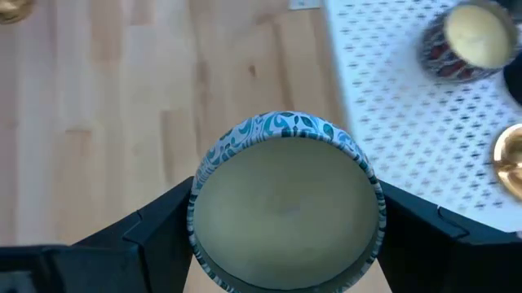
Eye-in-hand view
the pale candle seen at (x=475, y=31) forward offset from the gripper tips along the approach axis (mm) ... 122
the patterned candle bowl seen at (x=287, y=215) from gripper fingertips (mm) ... 22
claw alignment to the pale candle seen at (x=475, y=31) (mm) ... right by 153 and up by 68
